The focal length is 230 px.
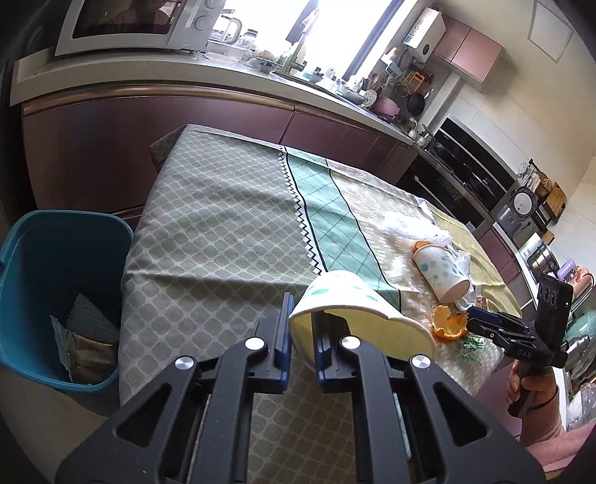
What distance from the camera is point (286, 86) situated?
0.51 m

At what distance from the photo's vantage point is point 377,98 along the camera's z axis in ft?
5.21

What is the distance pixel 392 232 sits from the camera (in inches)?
13.06

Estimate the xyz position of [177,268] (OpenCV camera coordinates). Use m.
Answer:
(-0.085, 0.019, 0.141)

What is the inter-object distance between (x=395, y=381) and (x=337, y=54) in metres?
1.85

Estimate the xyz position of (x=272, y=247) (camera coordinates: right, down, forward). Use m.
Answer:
(-0.025, 0.006, 0.202)

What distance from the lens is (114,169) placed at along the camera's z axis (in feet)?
1.15

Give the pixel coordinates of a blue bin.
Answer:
[56,261]

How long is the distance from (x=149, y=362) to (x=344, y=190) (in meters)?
0.34

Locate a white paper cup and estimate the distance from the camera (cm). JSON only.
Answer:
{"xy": [346, 301], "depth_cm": 9.6}

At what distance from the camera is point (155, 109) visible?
1.079 feet

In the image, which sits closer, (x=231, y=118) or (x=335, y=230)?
(x=335, y=230)

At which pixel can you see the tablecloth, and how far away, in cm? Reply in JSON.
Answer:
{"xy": [224, 231], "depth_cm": 18.6}

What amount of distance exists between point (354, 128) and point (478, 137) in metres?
1.56

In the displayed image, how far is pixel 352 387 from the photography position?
0.06 m

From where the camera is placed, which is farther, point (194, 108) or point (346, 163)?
point (346, 163)

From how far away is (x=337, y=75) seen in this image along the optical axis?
4.701ft

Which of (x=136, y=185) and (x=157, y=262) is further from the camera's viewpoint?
(x=136, y=185)

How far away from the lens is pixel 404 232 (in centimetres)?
33.1

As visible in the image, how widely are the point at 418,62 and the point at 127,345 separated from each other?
2.49 m
